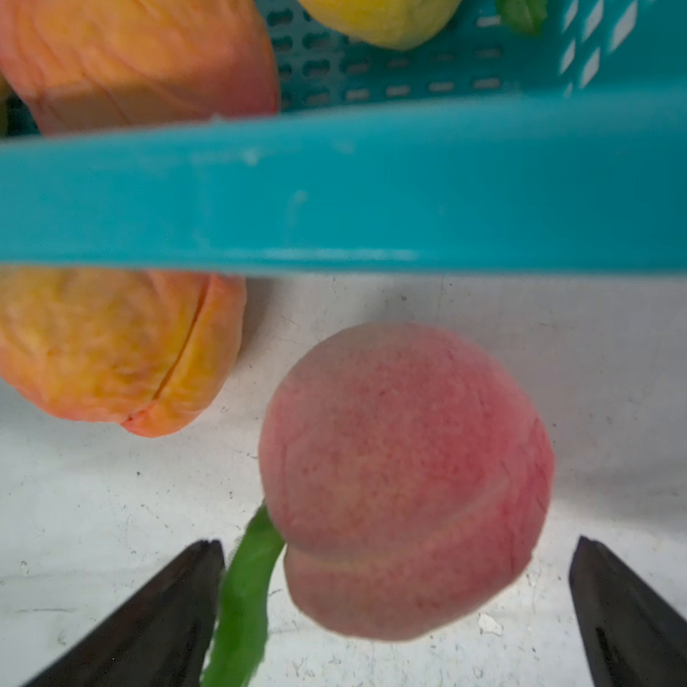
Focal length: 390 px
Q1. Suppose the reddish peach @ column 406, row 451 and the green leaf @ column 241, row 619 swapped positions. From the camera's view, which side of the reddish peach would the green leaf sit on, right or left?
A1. right

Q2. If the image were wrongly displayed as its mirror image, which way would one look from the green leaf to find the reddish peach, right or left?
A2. left

